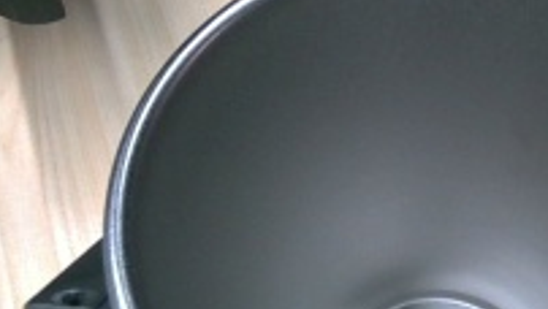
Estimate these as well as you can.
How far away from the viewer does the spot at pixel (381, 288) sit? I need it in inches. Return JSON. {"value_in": 4.9}
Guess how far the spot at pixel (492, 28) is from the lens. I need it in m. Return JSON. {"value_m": 0.088}
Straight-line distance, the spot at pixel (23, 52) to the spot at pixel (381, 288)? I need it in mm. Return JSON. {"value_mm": 221}
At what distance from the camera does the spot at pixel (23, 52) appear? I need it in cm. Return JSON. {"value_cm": 28.7}
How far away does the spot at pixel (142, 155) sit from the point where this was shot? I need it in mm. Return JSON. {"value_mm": 79}
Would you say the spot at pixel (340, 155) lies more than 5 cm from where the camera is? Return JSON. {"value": true}
